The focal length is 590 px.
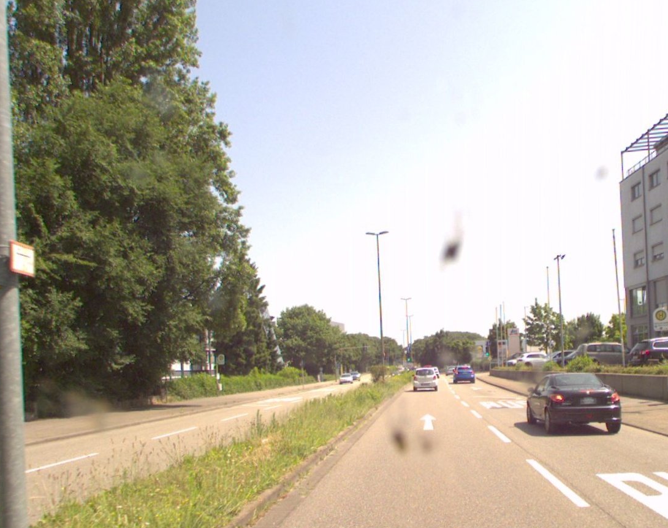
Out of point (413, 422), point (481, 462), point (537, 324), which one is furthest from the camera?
point (537, 324)

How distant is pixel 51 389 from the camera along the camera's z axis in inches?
1050

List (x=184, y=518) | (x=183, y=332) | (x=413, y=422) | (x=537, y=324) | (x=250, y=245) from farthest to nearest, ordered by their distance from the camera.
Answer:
(x=537, y=324) > (x=250, y=245) > (x=183, y=332) > (x=413, y=422) > (x=184, y=518)

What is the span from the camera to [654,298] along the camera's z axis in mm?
45590

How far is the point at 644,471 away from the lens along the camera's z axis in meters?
7.51

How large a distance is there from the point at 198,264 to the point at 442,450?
22.2 m

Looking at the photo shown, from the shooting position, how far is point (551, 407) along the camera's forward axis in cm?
1243

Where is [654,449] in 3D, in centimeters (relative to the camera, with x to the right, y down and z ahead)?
(568, 319, 949)

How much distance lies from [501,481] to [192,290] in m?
28.9

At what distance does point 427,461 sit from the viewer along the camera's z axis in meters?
9.25

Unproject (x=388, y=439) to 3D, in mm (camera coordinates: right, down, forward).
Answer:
(1217, 3752, 12457)

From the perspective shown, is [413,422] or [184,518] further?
[413,422]

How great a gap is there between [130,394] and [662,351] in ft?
86.3

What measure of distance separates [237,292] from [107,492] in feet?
87.9

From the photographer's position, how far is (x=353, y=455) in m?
10.2

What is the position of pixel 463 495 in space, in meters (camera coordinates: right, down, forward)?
(1.54, 2.69, 6.61)

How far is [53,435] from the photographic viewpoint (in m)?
18.8

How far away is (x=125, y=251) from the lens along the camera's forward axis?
28126mm

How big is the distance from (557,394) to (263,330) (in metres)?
70.3

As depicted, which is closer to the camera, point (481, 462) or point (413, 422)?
point (481, 462)

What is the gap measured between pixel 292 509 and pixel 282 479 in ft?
4.04

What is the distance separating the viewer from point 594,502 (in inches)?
232

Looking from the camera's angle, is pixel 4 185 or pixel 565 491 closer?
pixel 4 185
